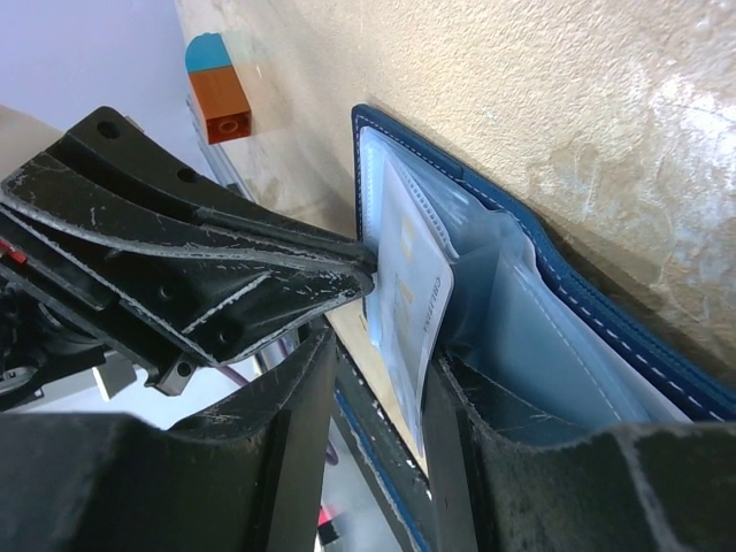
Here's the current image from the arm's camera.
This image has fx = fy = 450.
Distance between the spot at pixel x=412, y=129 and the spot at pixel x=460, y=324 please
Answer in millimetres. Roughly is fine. 60 mm.
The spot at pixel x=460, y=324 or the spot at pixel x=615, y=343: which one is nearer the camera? The spot at pixel x=615, y=343.
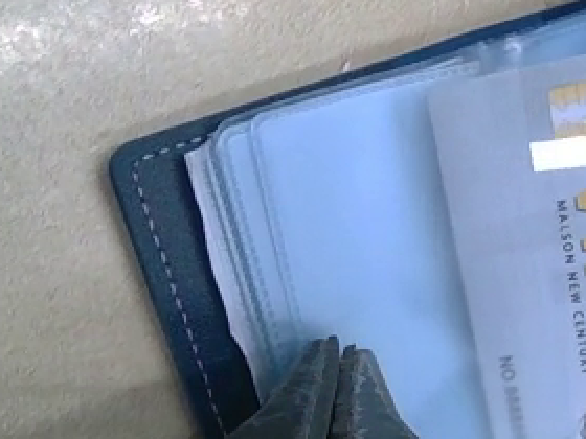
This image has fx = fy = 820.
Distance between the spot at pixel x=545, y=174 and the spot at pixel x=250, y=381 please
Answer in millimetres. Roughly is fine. 68 mm.
